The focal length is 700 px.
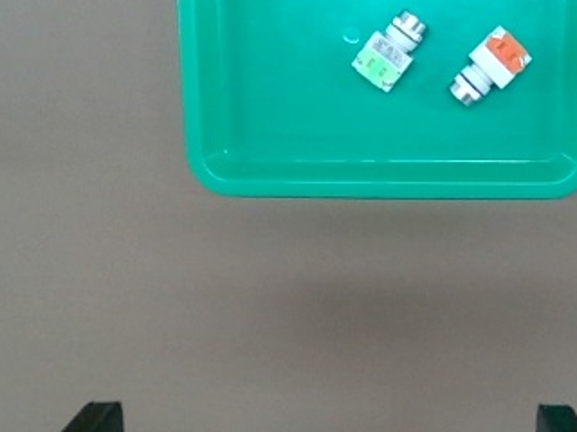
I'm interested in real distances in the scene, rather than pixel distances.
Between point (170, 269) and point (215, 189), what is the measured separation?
9.8 centimetres

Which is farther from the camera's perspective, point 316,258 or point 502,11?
point 316,258

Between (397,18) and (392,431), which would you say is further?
(392,431)

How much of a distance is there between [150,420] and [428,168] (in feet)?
1.162

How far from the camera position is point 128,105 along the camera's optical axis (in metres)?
0.616

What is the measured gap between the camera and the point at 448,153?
0.568 meters

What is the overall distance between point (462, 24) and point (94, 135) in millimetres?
330

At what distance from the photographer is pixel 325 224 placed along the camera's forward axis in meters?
0.605

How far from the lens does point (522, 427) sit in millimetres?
614

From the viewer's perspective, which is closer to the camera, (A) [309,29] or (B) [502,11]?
(B) [502,11]

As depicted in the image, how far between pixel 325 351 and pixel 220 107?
0.769 feet

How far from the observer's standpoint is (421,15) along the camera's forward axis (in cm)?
54.5

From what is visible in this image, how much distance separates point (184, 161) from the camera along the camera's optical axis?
618 millimetres

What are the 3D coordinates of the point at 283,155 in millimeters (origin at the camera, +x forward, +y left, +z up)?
(599, 3, 52)

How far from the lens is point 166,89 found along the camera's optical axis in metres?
0.605

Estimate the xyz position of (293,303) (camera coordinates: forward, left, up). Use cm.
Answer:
(63.0, -0.5, -7.6)

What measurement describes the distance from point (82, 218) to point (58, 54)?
0.145 m

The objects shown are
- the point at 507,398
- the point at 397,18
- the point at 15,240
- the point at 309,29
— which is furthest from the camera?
the point at 15,240

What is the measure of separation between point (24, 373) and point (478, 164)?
18.36 inches

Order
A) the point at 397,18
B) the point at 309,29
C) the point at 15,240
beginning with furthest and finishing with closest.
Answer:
1. the point at 15,240
2. the point at 309,29
3. the point at 397,18

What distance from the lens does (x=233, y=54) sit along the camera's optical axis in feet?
1.923

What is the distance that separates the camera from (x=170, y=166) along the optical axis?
24.49 inches

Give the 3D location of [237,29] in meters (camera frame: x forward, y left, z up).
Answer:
(0.580, 0.042, 0.156)
